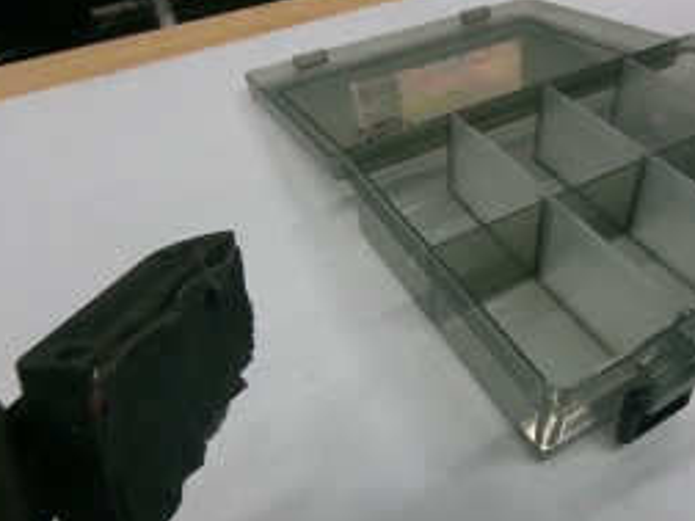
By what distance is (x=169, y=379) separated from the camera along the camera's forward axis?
76mm

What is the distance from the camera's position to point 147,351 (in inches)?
2.83

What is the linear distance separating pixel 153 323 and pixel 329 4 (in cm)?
43.5

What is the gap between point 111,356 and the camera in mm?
67

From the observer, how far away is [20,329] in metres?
0.25

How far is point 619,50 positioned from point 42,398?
373 mm

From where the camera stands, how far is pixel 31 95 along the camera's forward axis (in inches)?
14.99

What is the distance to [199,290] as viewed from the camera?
8.4cm

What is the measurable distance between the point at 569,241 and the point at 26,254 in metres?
0.23

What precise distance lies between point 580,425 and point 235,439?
0.357 ft

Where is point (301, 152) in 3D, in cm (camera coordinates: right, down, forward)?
(-2.2, -5.5, 31.0)

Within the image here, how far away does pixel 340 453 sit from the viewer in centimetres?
19.2

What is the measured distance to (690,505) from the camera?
6.44 inches

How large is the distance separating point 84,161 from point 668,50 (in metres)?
0.30

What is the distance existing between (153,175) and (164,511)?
25.6 centimetres

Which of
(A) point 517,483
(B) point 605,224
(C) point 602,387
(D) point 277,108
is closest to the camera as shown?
(C) point 602,387

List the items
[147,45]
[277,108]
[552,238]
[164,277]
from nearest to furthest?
1. [164,277]
2. [552,238]
3. [277,108]
4. [147,45]

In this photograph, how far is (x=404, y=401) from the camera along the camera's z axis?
0.20 metres

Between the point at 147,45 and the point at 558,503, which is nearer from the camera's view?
the point at 558,503

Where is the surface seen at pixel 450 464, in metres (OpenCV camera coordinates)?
(0.032, 0.063, 0.184)

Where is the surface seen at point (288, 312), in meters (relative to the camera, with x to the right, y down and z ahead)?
(-0.022, 0.020, 0.236)

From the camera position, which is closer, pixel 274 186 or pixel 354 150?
pixel 354 150

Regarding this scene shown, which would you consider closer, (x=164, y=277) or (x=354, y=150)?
(x=164, y=277)
